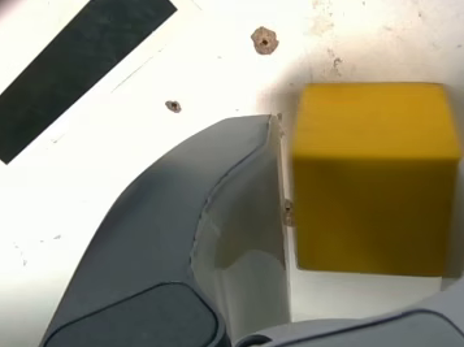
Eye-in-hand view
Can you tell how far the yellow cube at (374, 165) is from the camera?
The z-distance from the camera to the yellow cube at (374, 165) is 111 millimetres.

